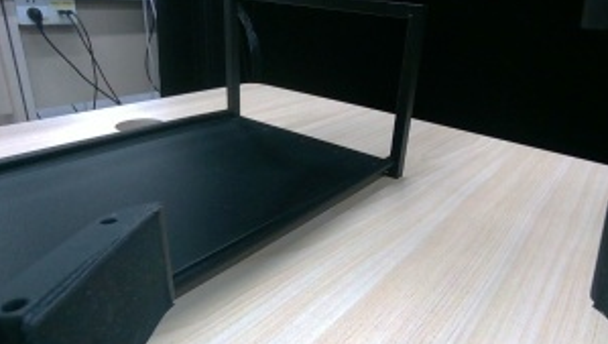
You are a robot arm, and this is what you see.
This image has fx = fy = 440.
ok so the surface at [206, 255] and the surface at [92, 123], which one is further away from the camera in this shot
Between the surface at [206, 255] and the surface at [92, 123], the greater distance from the camera belongs to the surface at [92, 123].
Find the distance between the surface at [484, 302] and the camera.
The estimated depth of the surface at [484, 302] from the camera is 228 millimetres.
How far does the surface at [397, 45] sit from the surface at [566, 64]?
The distance of the surface at [566, 64] from the surface at [397, 45] is about 411 millimetres.
How far is the surface at [232, 320] from where the picture was taken?
The estimated depth of the surface at [232, 320] from the camera is 214 millimetres.
Is the surface at [566, 64] more remote from the camera than the surface at [397, 45]? Reply YES or NO.
NO
